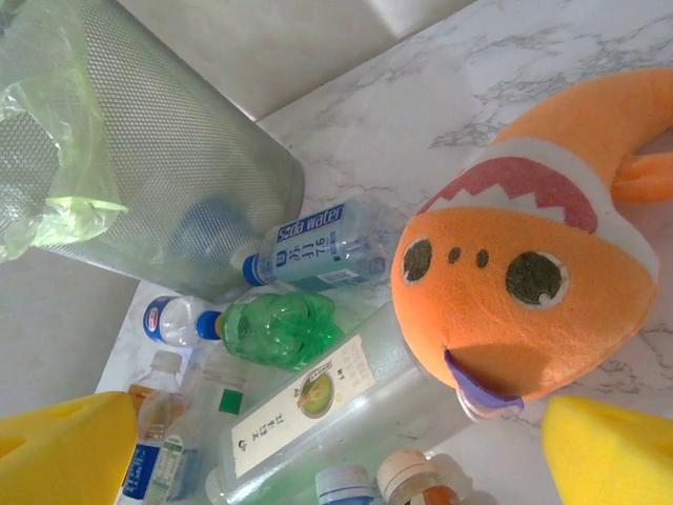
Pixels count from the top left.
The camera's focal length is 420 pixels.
1. Estimate the camera's range to the orange fish @ column 515, row 263. Answer in centimeters. Format: JSON
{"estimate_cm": 16.9}
2. How far from pixel column 97, row 318 is the orange fish @ column 515, row 263 (centimeters)? Format: JSON
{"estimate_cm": 73.3}
3. From where this photo was taken, how far away is pixel column 267, row 154 (centimeters)? Format: JSON
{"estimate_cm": 44.1}
4. Say which is nearer to the lens: pixel column 297, row 263 or pixel column 97, row 318. Format: JSON
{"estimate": "pixel column 297, row 263"}
5. Report the point-to-point distance between pixel column 378, row 471 and pixel column 267, row 154. Answer in centimeters. Format: JSON
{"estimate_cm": 32.4}
